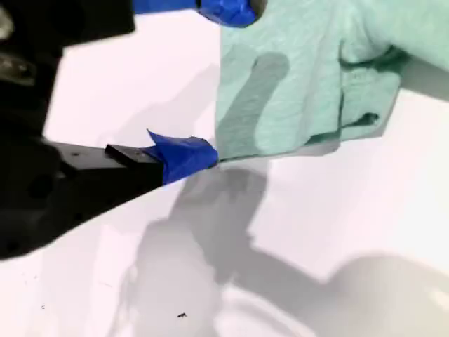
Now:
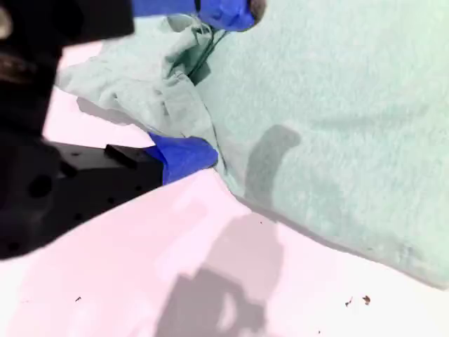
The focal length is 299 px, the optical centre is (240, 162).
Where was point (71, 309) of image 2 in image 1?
out of view
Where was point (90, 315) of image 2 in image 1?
out of view
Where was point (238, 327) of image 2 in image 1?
out of view
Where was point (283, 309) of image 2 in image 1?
out of view
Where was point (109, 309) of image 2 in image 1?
out of view
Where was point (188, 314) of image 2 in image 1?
out of view
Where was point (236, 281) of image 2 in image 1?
out of view
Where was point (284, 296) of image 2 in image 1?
out of view
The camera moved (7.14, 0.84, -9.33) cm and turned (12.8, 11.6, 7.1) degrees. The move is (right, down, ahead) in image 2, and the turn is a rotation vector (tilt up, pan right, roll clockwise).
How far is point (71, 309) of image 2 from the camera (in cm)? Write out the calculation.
Match in image 1: out of view, so can't triangulate
Depth ~ 19.0 cm
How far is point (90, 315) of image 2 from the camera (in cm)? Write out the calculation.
Match in image 1: out of view, so can't triangulate
Depth ~ 18.0 cm
